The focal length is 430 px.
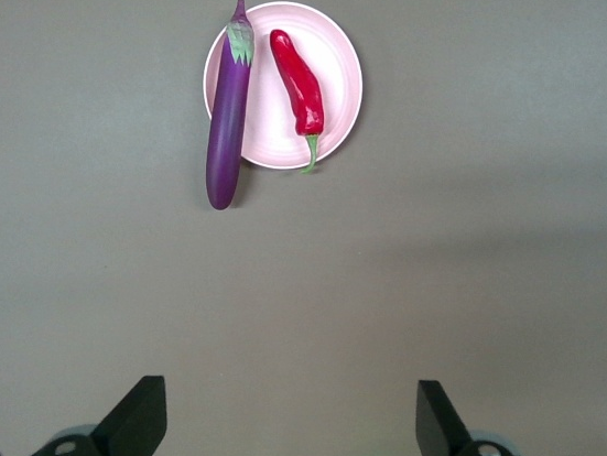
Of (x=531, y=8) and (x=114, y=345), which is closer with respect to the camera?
(x=531, y=8)

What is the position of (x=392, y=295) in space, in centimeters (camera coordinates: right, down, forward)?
(12.9, 9.8, 60.7)

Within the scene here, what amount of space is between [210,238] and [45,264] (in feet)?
0.82

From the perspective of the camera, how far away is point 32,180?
60.7 centimetres

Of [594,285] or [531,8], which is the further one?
[594,285]

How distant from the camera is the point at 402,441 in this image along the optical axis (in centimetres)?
65.2

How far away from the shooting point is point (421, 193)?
577mm

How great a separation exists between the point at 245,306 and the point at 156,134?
0.27 m

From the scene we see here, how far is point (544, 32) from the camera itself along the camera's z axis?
0.53m

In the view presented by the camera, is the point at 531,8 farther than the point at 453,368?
No

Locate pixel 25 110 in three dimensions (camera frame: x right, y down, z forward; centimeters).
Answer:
(-37.3, -15.7, 58.9)

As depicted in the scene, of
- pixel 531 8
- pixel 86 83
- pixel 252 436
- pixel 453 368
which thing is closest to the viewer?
pixel 531 8

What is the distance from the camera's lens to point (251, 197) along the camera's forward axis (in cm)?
59.3

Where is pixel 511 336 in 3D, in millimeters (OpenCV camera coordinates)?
(306, 159, 608)

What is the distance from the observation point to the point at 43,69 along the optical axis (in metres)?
0.58

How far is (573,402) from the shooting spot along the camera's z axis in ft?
2.04

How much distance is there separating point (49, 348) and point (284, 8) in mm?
597

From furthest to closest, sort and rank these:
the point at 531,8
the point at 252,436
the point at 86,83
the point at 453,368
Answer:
the point at 252,436 > the point at 453,368 > the point at 86,83 > the point at 531,8

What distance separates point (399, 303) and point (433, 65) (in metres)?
0.32

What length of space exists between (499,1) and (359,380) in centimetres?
54.6

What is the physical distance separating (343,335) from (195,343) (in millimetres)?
222

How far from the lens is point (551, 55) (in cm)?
53.3

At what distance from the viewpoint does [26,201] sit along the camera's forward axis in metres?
0.61
